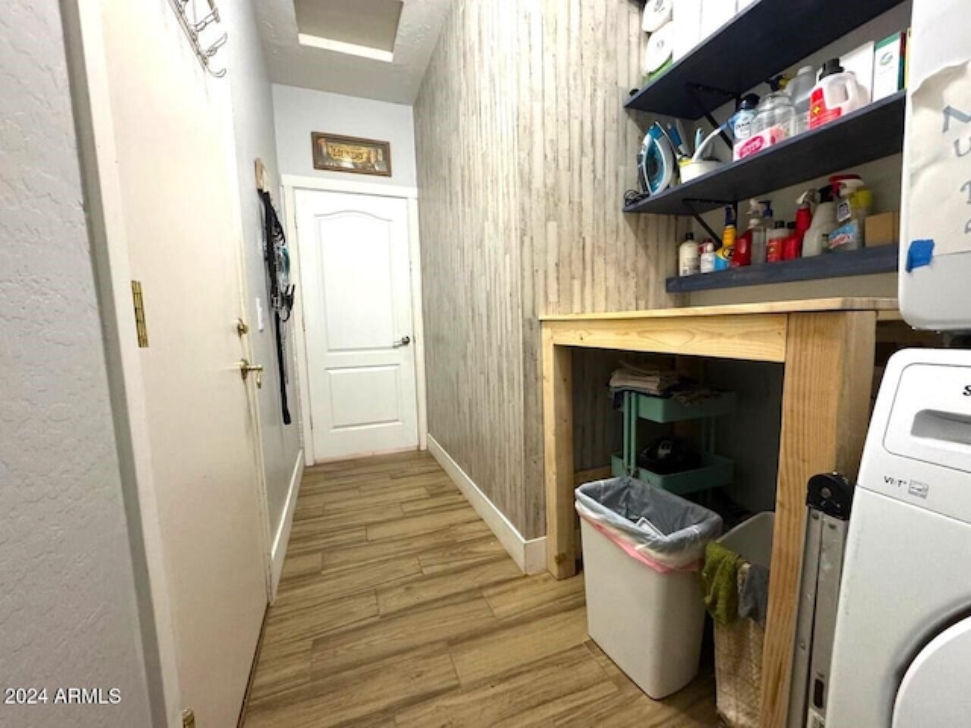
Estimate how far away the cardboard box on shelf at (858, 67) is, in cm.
100.0
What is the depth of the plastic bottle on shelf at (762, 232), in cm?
144.0
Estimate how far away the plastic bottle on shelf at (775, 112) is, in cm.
121.4
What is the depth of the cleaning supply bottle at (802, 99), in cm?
119.1
